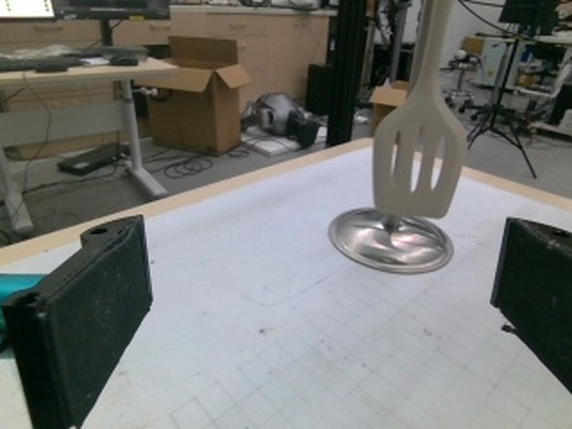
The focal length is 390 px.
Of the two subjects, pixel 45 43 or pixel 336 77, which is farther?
pixel 45 43

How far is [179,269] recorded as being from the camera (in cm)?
40.9

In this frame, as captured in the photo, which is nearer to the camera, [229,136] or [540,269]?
[540,269]

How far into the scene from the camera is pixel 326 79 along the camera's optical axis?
129.29 inches

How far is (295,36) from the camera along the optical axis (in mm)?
3265

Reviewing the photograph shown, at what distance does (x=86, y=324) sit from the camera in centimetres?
6.1

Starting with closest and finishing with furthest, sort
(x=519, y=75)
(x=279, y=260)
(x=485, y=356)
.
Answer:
(x=485, y=356) < (x=279, y=260) < (x=519, y=75)

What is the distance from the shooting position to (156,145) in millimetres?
2599

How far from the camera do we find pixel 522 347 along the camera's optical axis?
33.3 centimetres

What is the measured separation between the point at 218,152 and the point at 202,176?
13.26 inches

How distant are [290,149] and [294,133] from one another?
18.5 cm

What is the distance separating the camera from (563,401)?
0.946 feet

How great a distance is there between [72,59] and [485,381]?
5.635 feet

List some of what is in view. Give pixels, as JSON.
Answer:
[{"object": "blade", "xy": [420, 161]}]

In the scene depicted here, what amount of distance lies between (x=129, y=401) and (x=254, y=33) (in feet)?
10.192

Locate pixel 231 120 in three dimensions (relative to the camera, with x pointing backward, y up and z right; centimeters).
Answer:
(-250.8, 60.7, -35.4)

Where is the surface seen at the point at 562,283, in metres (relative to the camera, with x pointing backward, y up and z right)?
(-0.076, -0.014, 0.054)

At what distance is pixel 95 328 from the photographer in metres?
0.063
